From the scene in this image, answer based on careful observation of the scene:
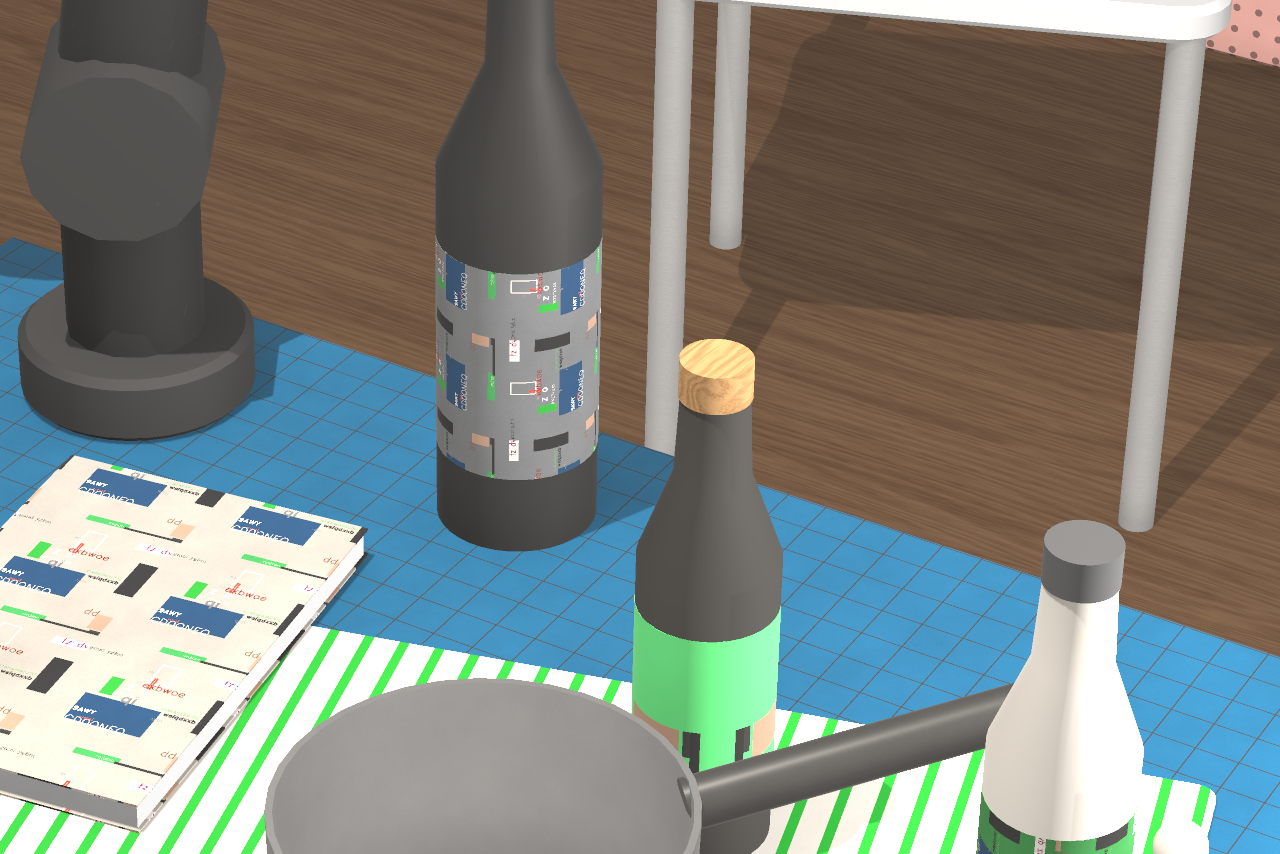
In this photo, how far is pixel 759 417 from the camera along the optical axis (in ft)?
10.95

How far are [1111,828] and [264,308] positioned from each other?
200.5 centimetres

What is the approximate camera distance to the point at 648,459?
77.53 inches

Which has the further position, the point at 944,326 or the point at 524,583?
the point at 944,326

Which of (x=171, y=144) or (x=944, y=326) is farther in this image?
(x=944, y=326)

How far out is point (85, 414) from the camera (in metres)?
1.96

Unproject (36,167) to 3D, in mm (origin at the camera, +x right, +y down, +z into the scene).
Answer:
(-282, -121, 1898)

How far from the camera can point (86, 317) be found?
1966mm

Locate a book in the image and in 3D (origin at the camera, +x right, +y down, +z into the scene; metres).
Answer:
(144, 629), at (-0.221, 0.090, 1.811)

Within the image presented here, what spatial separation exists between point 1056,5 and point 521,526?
118.9 cm

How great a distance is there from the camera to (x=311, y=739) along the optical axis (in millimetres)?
1614

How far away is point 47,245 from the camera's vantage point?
3547mm

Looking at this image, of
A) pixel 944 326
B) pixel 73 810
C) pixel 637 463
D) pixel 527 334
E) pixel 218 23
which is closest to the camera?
pixel 73 810

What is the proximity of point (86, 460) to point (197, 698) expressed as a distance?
0.658 feet

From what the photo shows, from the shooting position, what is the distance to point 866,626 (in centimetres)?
185.5

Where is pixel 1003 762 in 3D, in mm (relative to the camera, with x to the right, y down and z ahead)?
(137, 127, 1535)

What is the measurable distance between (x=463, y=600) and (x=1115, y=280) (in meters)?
1.76

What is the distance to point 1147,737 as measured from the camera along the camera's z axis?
5.868 ft
